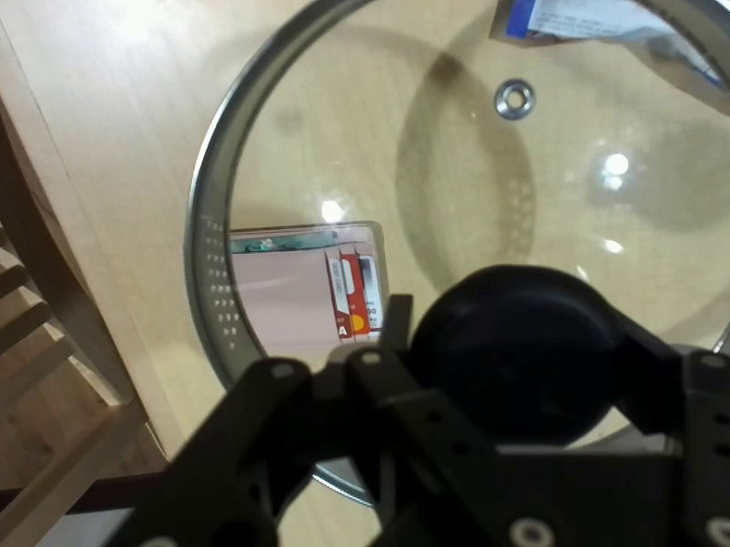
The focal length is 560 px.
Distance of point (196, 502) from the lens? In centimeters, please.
Approximately 8.4 centimetres
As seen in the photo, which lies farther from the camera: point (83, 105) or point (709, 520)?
Point (83, 105)
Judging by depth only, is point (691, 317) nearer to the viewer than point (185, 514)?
No
